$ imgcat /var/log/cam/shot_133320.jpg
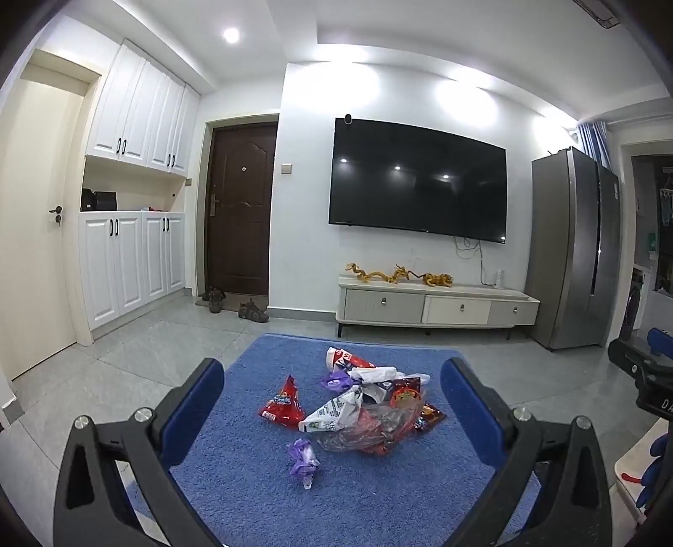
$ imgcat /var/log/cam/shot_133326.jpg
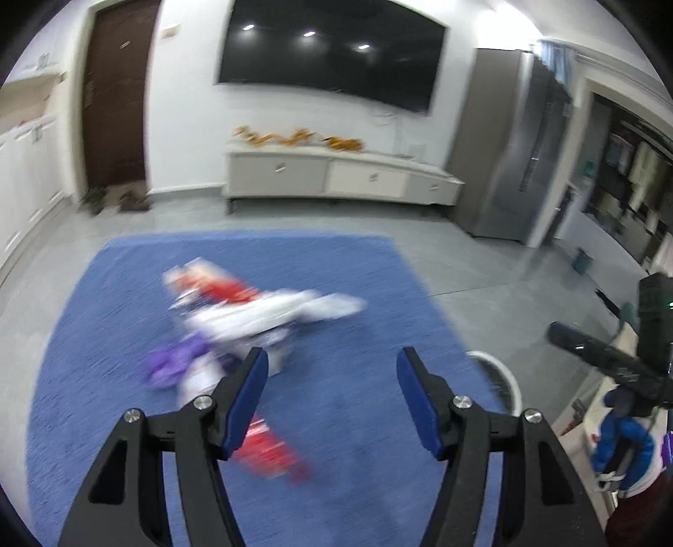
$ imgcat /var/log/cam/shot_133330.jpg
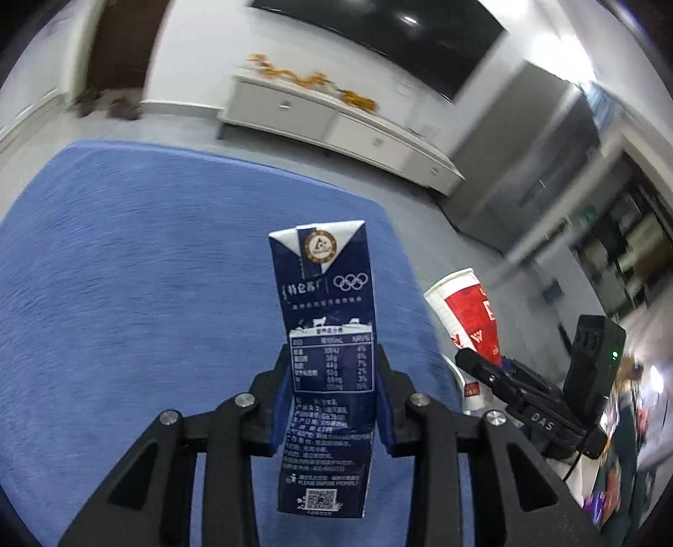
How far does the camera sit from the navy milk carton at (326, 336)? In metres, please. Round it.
0.1 metres.
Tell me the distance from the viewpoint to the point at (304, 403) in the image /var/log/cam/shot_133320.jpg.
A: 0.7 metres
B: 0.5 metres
B
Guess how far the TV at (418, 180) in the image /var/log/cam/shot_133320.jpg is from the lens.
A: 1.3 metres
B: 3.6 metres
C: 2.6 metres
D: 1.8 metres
D
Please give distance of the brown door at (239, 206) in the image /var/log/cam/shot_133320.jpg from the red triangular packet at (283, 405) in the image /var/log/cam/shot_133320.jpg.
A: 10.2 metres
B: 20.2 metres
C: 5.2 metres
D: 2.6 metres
D
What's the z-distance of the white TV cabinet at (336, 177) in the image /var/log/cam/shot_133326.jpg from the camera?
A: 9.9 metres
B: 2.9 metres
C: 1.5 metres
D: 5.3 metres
C
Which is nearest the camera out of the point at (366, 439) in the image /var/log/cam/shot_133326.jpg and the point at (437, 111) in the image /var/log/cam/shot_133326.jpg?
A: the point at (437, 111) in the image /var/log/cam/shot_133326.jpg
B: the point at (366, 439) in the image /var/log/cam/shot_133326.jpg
B
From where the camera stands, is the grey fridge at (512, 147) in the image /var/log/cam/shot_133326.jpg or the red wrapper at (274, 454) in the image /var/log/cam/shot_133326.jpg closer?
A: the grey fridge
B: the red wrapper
B
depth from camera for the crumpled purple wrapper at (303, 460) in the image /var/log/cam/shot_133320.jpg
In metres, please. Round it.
0.3 metres.
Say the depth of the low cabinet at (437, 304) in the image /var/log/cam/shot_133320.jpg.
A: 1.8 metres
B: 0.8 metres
A
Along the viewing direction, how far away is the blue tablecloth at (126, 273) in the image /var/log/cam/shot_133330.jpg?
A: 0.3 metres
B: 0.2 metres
B
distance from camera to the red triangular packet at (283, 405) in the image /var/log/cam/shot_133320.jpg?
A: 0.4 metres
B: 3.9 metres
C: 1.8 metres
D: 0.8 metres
A
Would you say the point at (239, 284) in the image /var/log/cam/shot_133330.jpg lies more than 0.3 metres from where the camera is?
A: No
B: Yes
A
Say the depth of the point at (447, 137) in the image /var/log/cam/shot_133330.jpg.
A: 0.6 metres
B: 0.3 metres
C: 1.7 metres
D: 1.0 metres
C
